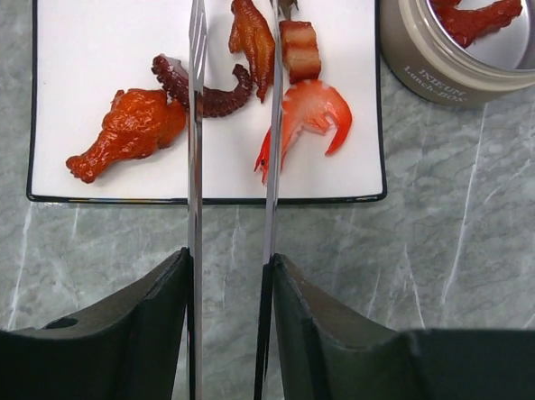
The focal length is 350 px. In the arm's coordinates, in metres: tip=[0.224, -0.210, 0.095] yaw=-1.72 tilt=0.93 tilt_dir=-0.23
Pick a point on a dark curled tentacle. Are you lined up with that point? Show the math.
Dark curled tentacle: pixel (221, 103)
Where the gripper would land if lowered straight down: (223, 250)
Offset right in the image ≈ -0.003 m
Offset up in the image ≈ 0.090 m
Image right, in the arm's axes = (cos(yaw), sin(yaw)) = (cos(-1.72), sin(-1.72)) = (-0.149, -0.989)
Image up, in the arm's axes = (-sin(yaw), cos(yaw)) = (0.989, -0.149)
Move = offset right × image right + offset up × image up = -0.003 × (-0.149, -0.989) + 0.090 × (0.989, -0.149) = (0.089, -0.010) m
Target = tip + move = (0.224, -0.210) + (0.089, -0.010) = (0.313, -0.220) m
Length of the move = √(0.089² + (-0.010)²) = 0.090 m
Lined up (within 0.02 m)? 0.090 ≥ 0.02, so no
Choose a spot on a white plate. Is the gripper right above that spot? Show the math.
White plate: pixel (96, 47)
Where the gripper would land if lowered straight down: (223, 250)
Offset right in the image ≈ -0.081 m
Offset up in the image ≈ 0.125 m
Image right, in the arm's axes = (cos(yaw), sin(yaw)) = (cos(-1.72), sin(-1.72)) = (-0.149, -0.989)
Image up, in the arm's axes = (-sin(yaw), cos(yaw)) = (0.989, -0.149)
Move = offset right × image right + offset up × image up = -0.081 × (-0.149, -0.989) + 0.125 × (0.989, -0.149) = (0.136, 0.061) m
Target = tip + move = (0.224, -0.210) + (0.136, 0.061) = (0.360, -0.149) m
Length of the move = √(0.136² + 0.061²) = 0.149 m
Lined up (within 0.02 m)? 0.149 ≥ 0.02, so no
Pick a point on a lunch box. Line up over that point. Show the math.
Lunch box: pixel (447, 74)
Where the gripper would land if lowered straight down: (223, 250)
Offset right in the image ≈ 0.125 m
Offset up in the image ≈ 0.104 m
Image right, in the arm's axes = (cos(yaw), sin(yaw)) = (cos(-1.72), sin(-1.72)) = (-0.149, -0.989)
Image up, in the arm's axes = (-sin(yaw), cos(yaw)) = (0.989, -0.149)
Move = offset right × image right + offset up × image up = 0.125 × (-0.149, -0.989) + 0.104 × (0.989, -0.149) = (0.084, -0.139) m
Target = tip + move = (0.224, -0.210) + (0.084, -0.139) = (0.308, -0.349) m
Length of the move = √(0.084² + (-0.139)²) = 0.162 m
Lined up already (within 0.02 m)? 0.162 ≥ 0.02, so no
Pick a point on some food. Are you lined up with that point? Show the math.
Food: pixel (141, 125)
Where the gripper would land if lowered straight down: (223, 250)
Offset right in the image ≈ -0.048 m
Offset up in the image ≈ 0.070 m
Image right, in the arm's axes = (cos(yaw), sin(yaw)) = (cos(-1.72), sin(-1.72)) = (-0.149, -0.989)
Image up, in the arm's axes = (-sin(yaw), cos(yaw)) = (0.989, -0.149)
Move = offset right × image right + offset up × image up = -0.048 × (-0.149, -0.989) + 0.070 × (0.989, -0.149) = (0.076, 0.037) m
Target = tip + move = (0.224, -0.210) + (0.076, 0.037) = (0.300, -0.173) m
Length of the move = √(0.076² + 0.037²) = 0.085 m
Lined up (within 0.02 m)? 0.085 ≥ 0.02, so no
